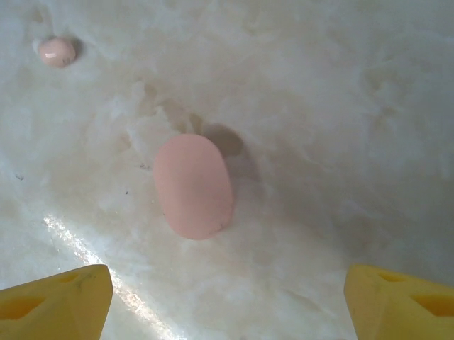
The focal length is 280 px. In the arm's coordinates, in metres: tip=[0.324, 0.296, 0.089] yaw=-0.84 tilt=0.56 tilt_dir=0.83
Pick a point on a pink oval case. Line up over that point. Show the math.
Pink oval case: at (193, 185)
Going straight down, the gripper lands at: (235, 243)
Gap right in the picture ≈ -0.026 m
Gap up in the picture ≈ 0.035 m
Picture right, in the arm's axes = (cos(yaw), sin(yaw)) = (cos(-0.84), sin(-0.84)) = (0.667, -0.745)
Picture up, in the arm's axes = (-sin(yaw), cos(yaw)) = (0.745, 0.667)
Move = gap right × picture right + gap up × picture up = -0.026 × (0.667, -0.745) + 0.035 × (0.745, 0.667) = (0.009, 0.043) m
New position = tip + move = (0.324, 0.296) + (0.009, 0.043) = (0.333, 0.339) m
Distance to move = √(0.009² + 0.043²) = 0.044 m
Lined up already (within 0.02 m)? 0.044 ≥ 0.02, so no
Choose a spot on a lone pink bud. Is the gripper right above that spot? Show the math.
Lone pink bud: at (57, 51)
Going straight down, the gripper lands at: (235, 243)
Gap right in the picture ≈ -0.112 m
Gap up in the picture ≈ 0.121 m
Picture right, in the arm's axes = (cos(yaw), sin(yaw)) = (cos(-0.84), sin(-0.84)) = (0.667, -0.745)
Picture up, in the arm's axes = (-sin(yaw), cos(yaw)) = (0.745, 0.667)
Move = gap right × picture right + gap up × picture up = -0.112 × (0.667, -0.745) + 0.121 × (0.745, 0.667) = (0.015, 0.164) m
New position = tip + move = (0.324, 0.296) + (0.015, 0.164) = (0.339, 0.460) m
Distance to move = √(0.015² + 0.164²) = 0.165 m
Lined up (within 0.02 m)? 0.165 ≥ 0.02, so no
